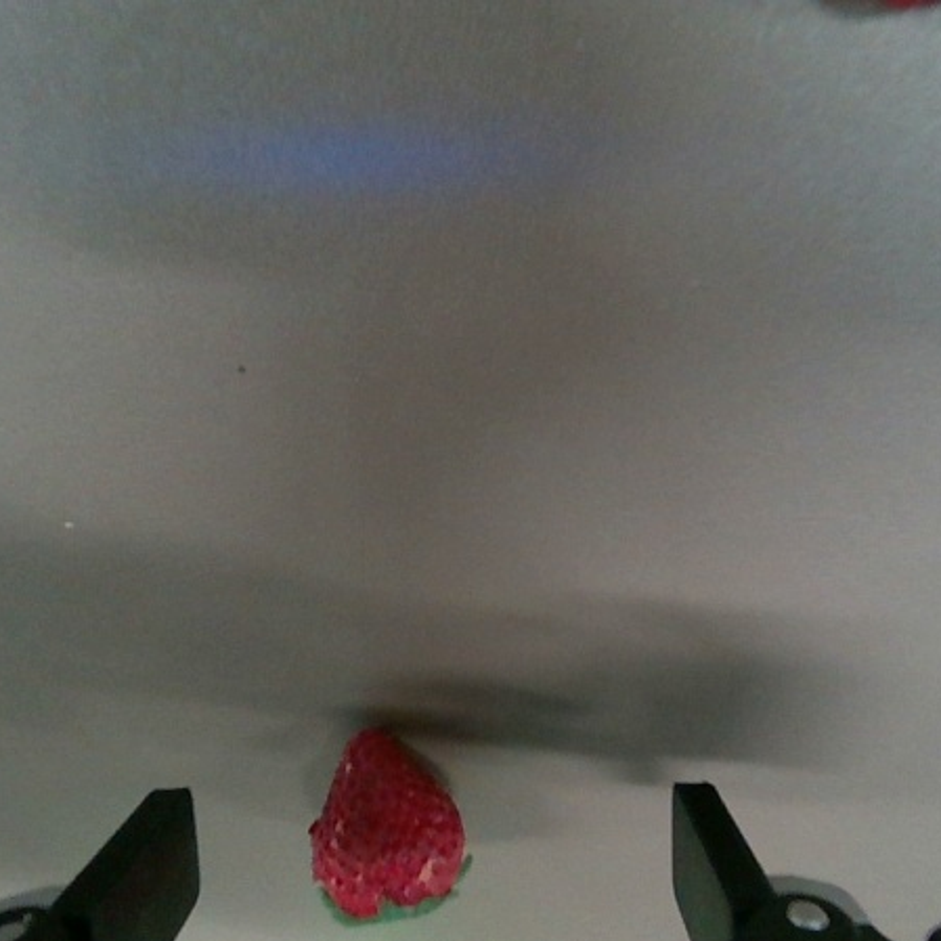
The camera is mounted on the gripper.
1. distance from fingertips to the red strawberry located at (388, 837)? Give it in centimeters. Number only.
1.1
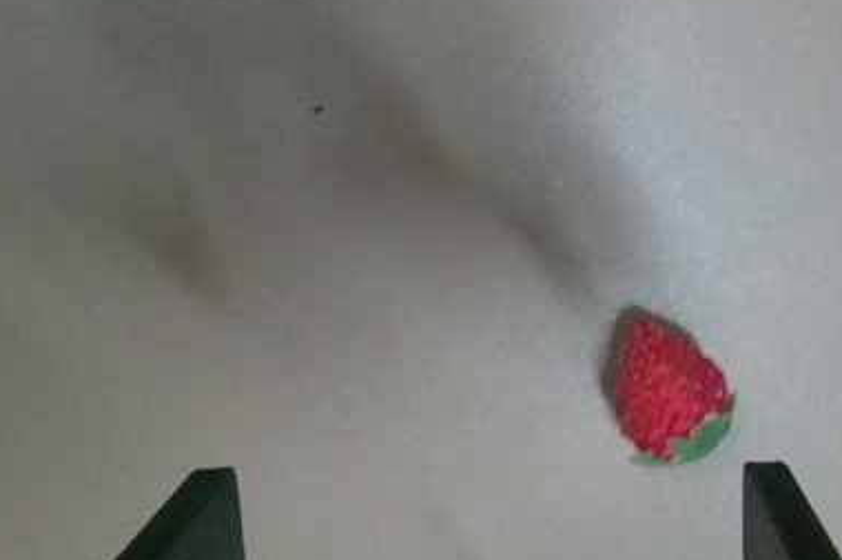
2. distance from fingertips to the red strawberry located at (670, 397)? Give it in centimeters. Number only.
6.6
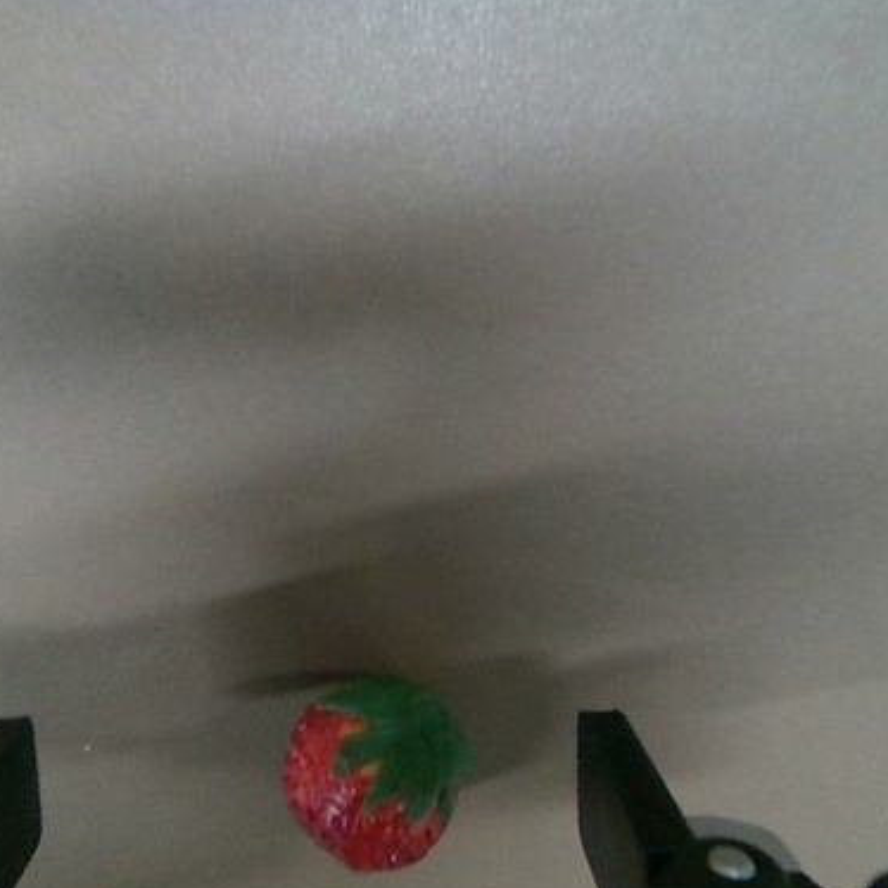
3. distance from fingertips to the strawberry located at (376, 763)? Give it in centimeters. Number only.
1.4
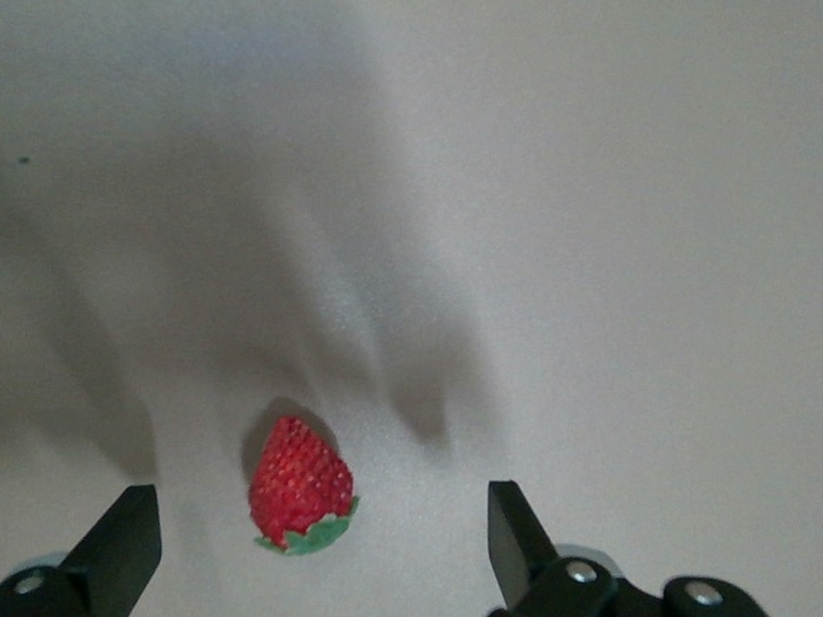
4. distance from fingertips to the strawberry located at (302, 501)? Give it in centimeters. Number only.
1.9
